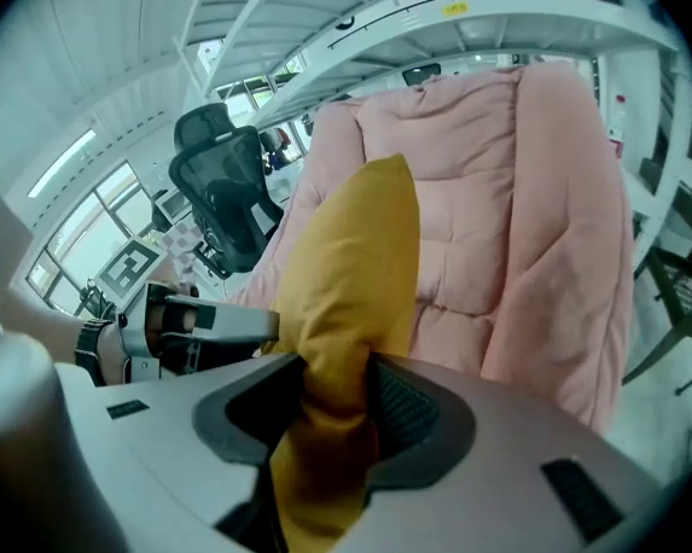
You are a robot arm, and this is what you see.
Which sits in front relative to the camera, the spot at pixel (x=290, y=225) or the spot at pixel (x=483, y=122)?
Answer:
Going with the spot at pixel (x=483, y=122).
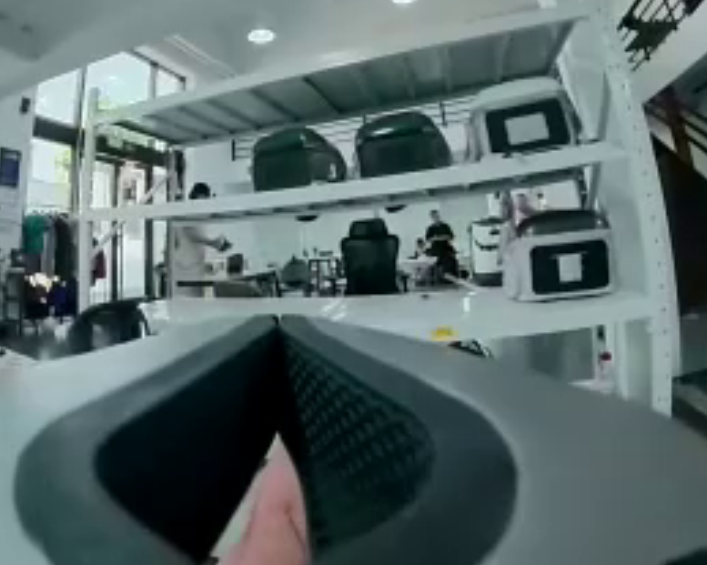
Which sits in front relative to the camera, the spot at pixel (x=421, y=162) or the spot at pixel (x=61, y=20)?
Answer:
Going with the spot at pixel (x=421, y=162).
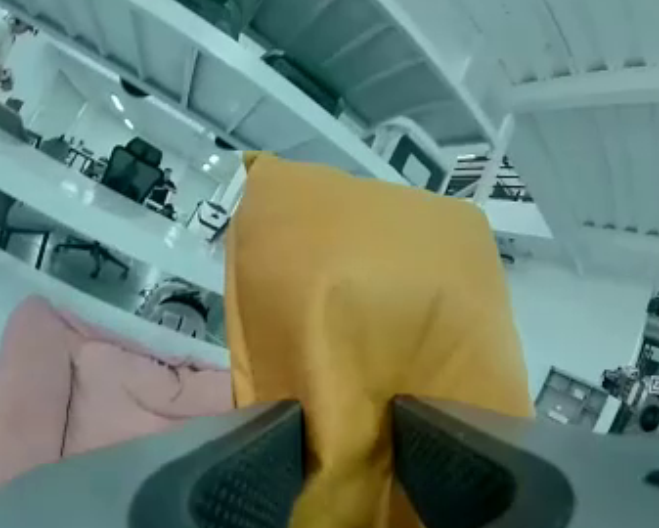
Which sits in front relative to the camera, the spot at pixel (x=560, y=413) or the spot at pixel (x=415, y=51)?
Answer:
Going with the spot at pixel (x=415, y=51).
